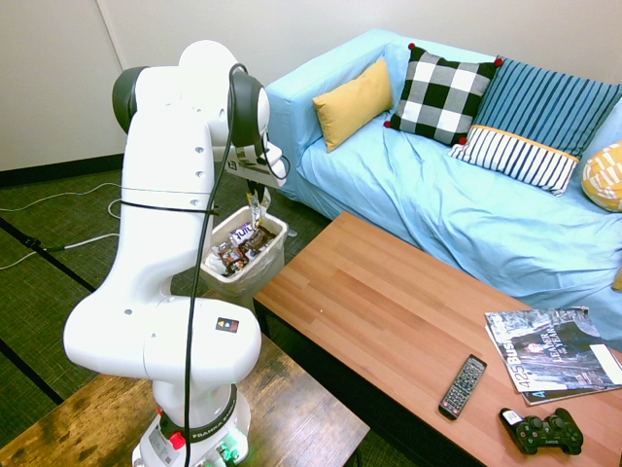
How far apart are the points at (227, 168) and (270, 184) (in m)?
0.155
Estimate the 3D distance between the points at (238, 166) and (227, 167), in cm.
4.6
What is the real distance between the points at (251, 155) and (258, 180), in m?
0.183
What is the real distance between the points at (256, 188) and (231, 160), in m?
0.215
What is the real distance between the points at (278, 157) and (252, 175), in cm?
11.1
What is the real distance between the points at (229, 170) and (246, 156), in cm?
23.2
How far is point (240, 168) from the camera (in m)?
1.128
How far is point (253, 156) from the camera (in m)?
0.946
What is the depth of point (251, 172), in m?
1.114
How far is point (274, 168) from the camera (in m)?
1.055
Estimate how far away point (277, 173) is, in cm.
106.4
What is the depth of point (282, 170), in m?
1.080
